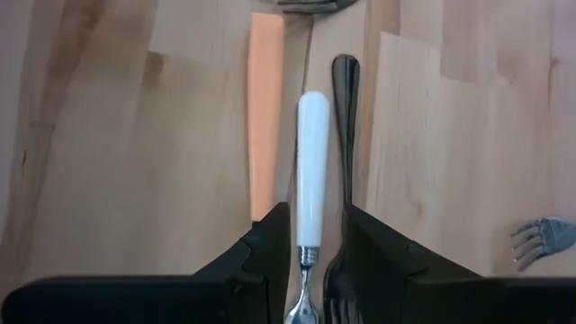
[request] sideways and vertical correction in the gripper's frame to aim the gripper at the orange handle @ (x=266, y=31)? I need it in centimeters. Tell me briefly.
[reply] Move the gripper 2.3 cm left and 6.9 cm up.
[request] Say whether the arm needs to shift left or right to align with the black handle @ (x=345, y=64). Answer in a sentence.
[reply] With respect to the fingers, the black handle @ (x=345, y=64) is located on the right.
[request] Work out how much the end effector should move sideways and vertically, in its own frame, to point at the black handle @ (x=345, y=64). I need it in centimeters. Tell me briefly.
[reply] The gripper should go 2.2 cm right and 5.2 cm up.
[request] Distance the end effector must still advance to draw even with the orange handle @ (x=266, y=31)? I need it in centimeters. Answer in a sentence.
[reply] Along the gripper's pointing direction, the orange handle @ (x=266, y=31) lies ahead of the fingertips by 7.9 cm.
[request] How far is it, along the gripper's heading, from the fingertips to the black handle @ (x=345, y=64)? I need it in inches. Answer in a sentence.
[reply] The gripper's remaining advance to be level with the black handle @ (x=345, y=64) is 3.4 in.
